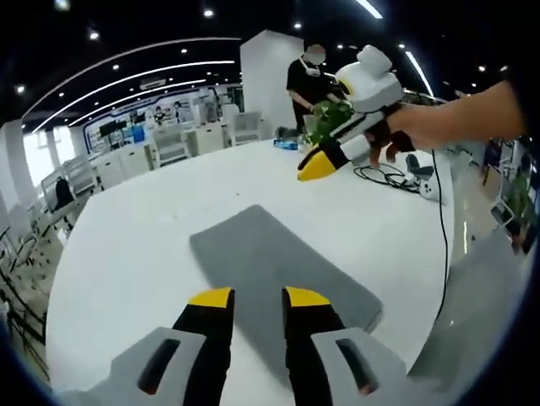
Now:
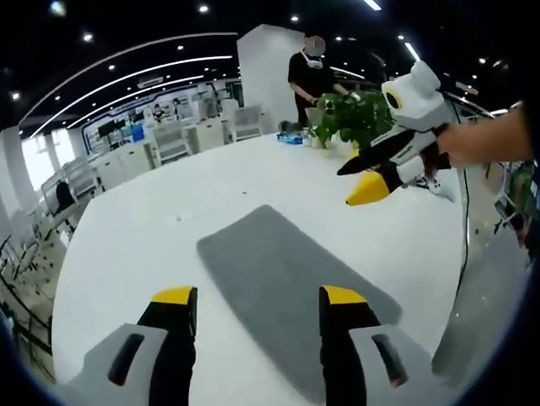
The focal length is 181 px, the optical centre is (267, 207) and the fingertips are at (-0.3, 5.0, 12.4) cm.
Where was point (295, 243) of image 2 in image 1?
[281, 241]
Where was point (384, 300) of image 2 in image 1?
[365, 297]
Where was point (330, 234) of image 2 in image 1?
[317, 233]
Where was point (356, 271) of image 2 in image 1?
[339, 268]
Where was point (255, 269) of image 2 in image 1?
[242, 264]
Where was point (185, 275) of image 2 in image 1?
[179, 272]
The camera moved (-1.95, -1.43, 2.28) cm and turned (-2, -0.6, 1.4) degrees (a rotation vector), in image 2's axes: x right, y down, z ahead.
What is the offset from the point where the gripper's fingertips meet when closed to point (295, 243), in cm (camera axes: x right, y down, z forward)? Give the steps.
Same point in image 1: (281, 241)
Lens distortion: small
With the camera's turn undone = (281, 241) rotated by (2, 0.6, -1.4) degrees = (284, 234)
Shift in x = 284 − 295 = -11 px
Pixels from centre = 284 − 267 = 17 px
Depth = (focal length × move right − pixels from centre × move ahead) / shift = (181 × (-1.95) − 17 × 2.28) / (-11) = (-352.95 − 38.76) / (-11) = -391.71 / (-11) = 35.6 cm
Right of the camera = (x − centre x) × depth / focal length = (295 − 267) × 35.6 / 181 = 5.5 cm
Down from the camera = (y − centre y) × depth / focal length = (243 − 207) × 35.6 / 181 = 7.1 cm
Offset = (right, down, depth) − fingertips = (5.5, 7.1, 35.6) − (-0.3, 5.0, 12.4) = (5.8, 2.1, 23.2) cm
Between the fingers? no
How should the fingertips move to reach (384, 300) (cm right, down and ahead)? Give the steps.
Same point in image 1: (365, 297)
Lens distortion: too large to triangulate
Estimated depth ≈ 21.7 cm
Right of the camera ≈ 18.8 cm
Down from the camera ≈ 15.0 cm
Offset = (right, down, depth) − fingertips = (18.8, 15.0, 21.7) − (-0.3, 5.0, 12.4) = (19.1, 10.0, 9.3) cm
Between the fingers? no
